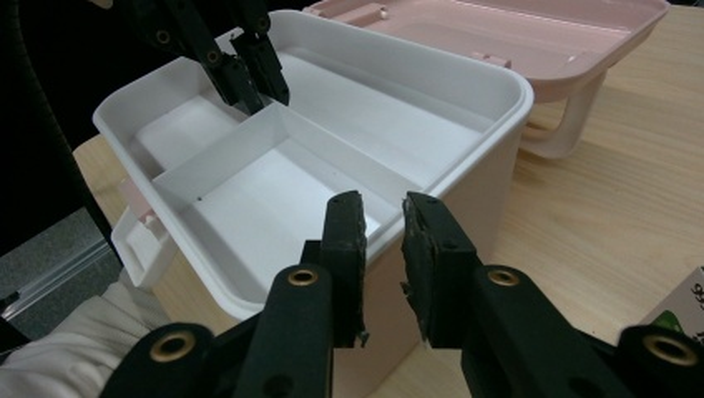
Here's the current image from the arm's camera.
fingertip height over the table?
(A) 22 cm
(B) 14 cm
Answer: (B)
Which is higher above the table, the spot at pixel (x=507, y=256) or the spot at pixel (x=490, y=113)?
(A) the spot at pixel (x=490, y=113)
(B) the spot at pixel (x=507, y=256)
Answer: (A)
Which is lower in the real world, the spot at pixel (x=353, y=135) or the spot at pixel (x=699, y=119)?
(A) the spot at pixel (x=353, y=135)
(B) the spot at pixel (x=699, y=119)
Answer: (B)
